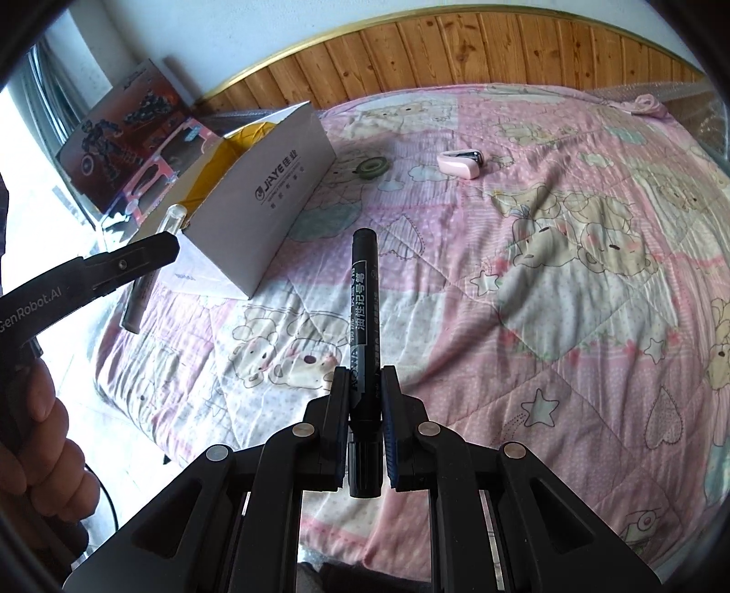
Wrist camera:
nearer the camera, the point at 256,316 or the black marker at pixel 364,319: black marker at pixel 364,319
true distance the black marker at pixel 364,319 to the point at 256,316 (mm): 207
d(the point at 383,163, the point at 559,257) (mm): 278
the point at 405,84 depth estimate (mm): 527
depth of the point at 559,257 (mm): 211
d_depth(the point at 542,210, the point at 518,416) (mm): 87
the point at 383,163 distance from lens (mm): 378
